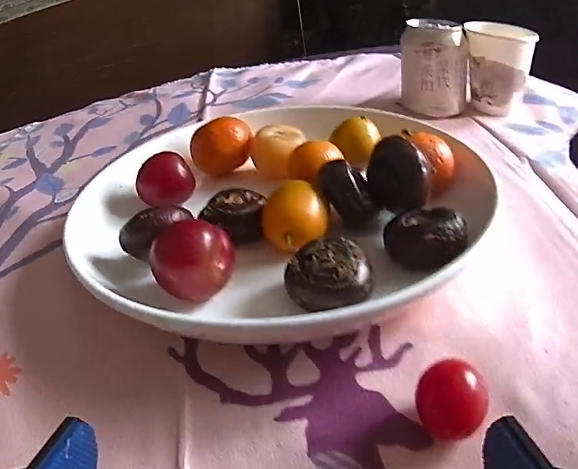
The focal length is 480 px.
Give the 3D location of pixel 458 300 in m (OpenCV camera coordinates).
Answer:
(0.086, 0.032, 0.230)

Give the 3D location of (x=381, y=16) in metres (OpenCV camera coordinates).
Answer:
(0.234, -0.569, 1.127)

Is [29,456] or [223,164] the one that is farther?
[223,164]

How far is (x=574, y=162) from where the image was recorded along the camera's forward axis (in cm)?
15.0

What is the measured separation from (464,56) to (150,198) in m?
0.317

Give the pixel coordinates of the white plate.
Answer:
(110, 276)

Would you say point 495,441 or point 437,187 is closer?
point 495,441

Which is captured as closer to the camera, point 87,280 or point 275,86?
point 87,280

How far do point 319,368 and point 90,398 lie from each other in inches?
4.18

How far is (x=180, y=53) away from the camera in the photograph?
3.608 feet

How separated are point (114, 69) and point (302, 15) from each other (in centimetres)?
47.1

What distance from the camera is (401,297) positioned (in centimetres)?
18.1

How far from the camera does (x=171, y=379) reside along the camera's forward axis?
20.3 centimetres

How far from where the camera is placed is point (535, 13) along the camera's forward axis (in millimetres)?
1226

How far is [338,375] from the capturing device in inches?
7.81

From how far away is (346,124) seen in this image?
1.069 feet

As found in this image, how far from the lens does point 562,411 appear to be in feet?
0.549

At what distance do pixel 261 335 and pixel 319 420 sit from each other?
0.042 meters
